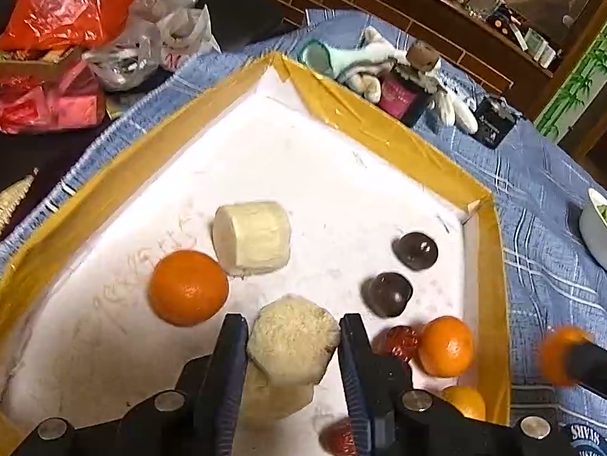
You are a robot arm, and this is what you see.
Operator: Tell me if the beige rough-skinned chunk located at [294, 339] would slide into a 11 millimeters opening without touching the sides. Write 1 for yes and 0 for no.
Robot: 0
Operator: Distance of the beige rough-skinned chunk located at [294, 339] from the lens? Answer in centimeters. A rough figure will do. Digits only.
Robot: 11
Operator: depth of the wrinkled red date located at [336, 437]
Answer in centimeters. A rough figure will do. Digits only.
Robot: 17
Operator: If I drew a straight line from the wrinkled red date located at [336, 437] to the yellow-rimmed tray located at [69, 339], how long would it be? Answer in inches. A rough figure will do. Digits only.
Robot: 5
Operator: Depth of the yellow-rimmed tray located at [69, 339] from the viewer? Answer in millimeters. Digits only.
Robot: 144
